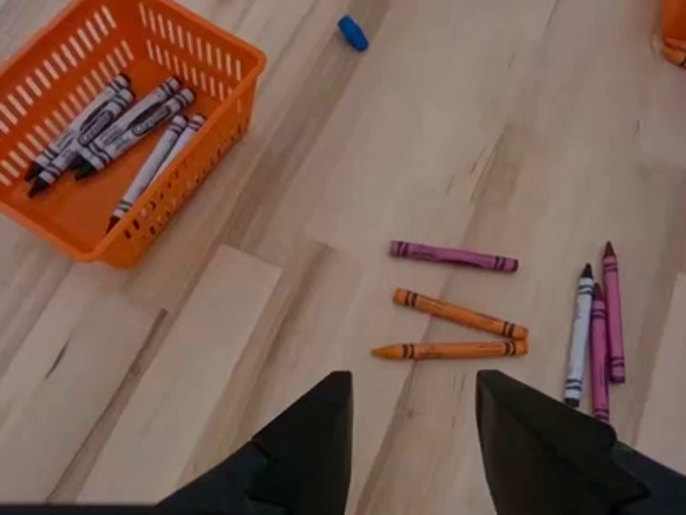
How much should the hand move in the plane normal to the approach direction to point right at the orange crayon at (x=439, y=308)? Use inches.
1 in right, 2 in down.
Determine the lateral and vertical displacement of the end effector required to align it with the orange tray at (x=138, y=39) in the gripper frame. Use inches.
6 in left, 4 in up.
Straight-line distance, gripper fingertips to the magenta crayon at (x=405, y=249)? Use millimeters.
229 mm.
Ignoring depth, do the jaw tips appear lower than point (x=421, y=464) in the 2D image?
No.
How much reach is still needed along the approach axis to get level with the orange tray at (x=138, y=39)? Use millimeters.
280 mm.
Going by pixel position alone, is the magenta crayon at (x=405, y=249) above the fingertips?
Yes.
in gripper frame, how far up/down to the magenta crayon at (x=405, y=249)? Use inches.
1 in down.
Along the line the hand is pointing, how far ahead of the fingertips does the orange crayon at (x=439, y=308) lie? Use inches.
8 in.
